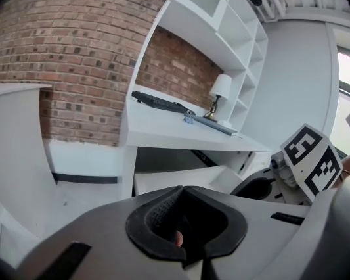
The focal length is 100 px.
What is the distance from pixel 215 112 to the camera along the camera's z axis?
0.789m

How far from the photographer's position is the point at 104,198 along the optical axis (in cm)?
65.8

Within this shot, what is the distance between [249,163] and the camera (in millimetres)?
319

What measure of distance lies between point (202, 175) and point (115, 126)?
0.664 meters

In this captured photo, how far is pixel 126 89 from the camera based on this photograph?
589 mm

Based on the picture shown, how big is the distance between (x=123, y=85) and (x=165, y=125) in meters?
0.628

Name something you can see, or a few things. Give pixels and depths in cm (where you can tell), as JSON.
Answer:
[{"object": "small lamp", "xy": [220, 88], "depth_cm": 63.1}, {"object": "desk", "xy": [164, 123]}]

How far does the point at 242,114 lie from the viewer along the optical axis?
836mm

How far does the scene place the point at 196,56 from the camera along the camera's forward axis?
25.94 inches

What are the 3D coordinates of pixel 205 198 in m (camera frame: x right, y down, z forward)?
(0.026, 0.051, 0.077)

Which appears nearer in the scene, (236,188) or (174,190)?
(174,190)

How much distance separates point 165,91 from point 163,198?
75.7cm

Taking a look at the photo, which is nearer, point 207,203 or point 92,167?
point 207,203

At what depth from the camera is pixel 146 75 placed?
59.6 cm

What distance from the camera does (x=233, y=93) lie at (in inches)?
26.41

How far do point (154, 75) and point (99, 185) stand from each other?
101.1 cm

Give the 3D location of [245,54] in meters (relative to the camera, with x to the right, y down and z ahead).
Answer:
(0.565, -0.694, 0.542)
